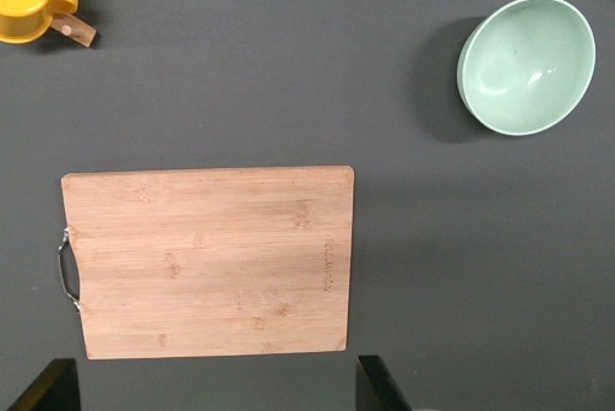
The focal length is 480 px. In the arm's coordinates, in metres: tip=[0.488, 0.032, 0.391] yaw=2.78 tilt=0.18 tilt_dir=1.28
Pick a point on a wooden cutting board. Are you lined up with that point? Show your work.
Wooden cutting board: at (202, 263)
Going straight down, the gripper lands at: (234, 171)
Error right in the picture ≈ -0.041 m
Error up in the picture ≈ -0.110 m
Picture right, in the arm's axes = (cos(yaw), sin(yaw)) = (cos(2.78), sin(2.78)) = (-0.935, 0.354)
Picture up, in the arm's axes = (-sin(yaw), cos(yaw)) = (-0.354, -0.935)
Move = error right × picture right + error up × picture up = -0.041 × (-0.935, 0.354) + (-0.110) × (-0.354, -0.935) = (0.077, 0.088) m
Target = tip + move = (0.488, 0.032) + (0.077, 0.088) = (0.565, 0.120) m
Distance to move = √(0.077² + 0.088²) = 0.117 m
Lined up (within 0.02 m)? 0.117 ≥ 0.02, so no
